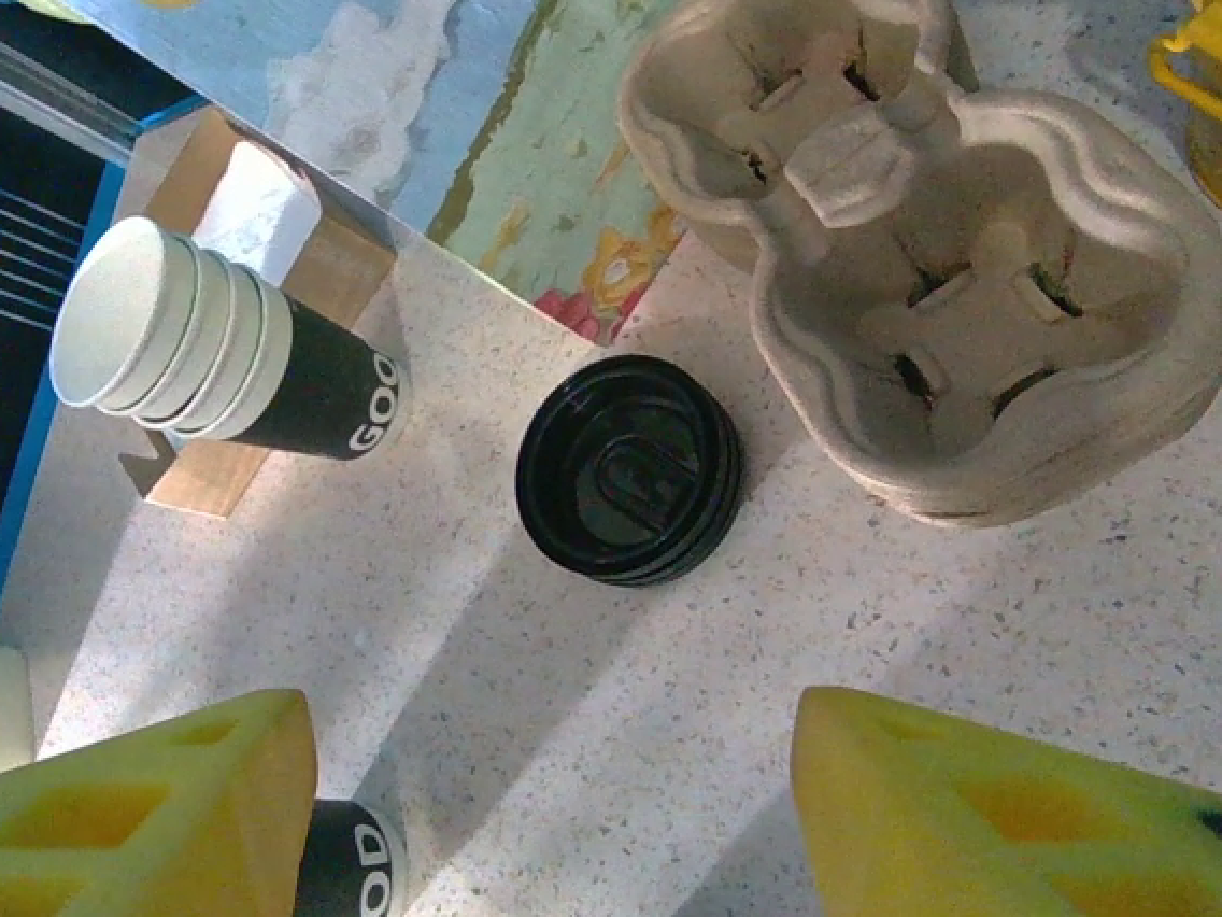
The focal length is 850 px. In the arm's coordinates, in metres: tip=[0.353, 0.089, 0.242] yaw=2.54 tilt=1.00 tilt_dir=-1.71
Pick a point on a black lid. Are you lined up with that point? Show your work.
Black lid: at (629, 468)
Where the gripper would land if lowered straight down: (965, 750)
Gap right in the image ~ -0.102 m
Gap up in the image ~ 0.110 m
Image right, in the arm's axes = (cos(yaw), sin(yaw)) = (cos(2.54), sin(2.54)) = (-0.824, 0.566)
Image up, in the arm's axes = (-sin(yaw), cos(yaw)) = (-0.566, -0.824)
Move = gap right * image right + gap up * image up = -0.102 * (-0.824, 0.566) + 0.110 * (-0.566, -0.824) = (0.022, -0.148) m
Goal = tip + move = (0.353, 0.089) + (0.022, -0.148) = (0.375, -0.059) m
Length of the move = sqrt(0.022**2 + (-0.148)**2) = 0.150 m
Lined up (within 0.02 m)? 0.150 >= 0.02, so no
